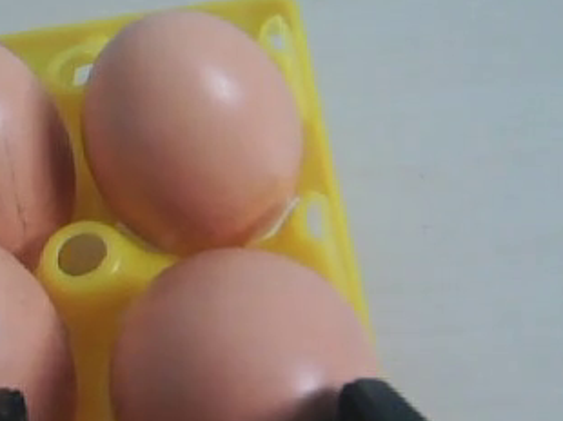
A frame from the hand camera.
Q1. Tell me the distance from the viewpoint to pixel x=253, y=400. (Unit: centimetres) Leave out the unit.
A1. 12.5

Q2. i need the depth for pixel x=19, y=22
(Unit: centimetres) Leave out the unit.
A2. 26.7

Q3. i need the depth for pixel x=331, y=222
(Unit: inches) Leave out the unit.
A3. 6.8

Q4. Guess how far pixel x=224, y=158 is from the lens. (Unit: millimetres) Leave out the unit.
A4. 158

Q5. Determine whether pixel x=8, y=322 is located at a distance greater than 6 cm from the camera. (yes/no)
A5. Yes

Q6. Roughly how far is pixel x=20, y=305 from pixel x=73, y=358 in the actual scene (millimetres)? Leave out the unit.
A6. 19

